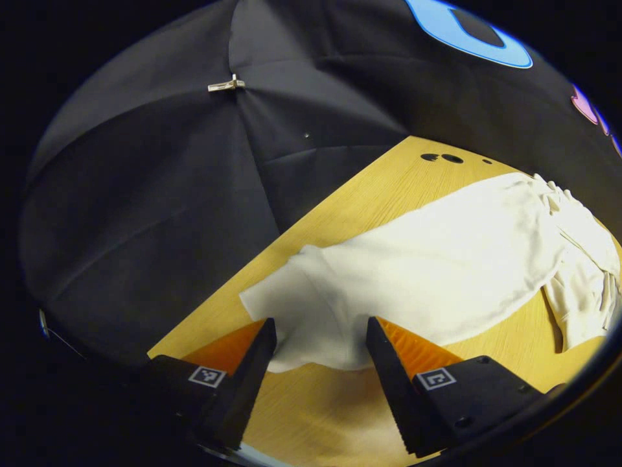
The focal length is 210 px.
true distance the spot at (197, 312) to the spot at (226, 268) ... 17.5 inches.
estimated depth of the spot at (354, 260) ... 7.2 inches.
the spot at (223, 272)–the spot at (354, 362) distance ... 21.5 inches.
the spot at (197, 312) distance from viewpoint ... 6.3 inches.
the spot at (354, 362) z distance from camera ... 4.6 inches.
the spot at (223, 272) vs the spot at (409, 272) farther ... The spot at (223, 272).
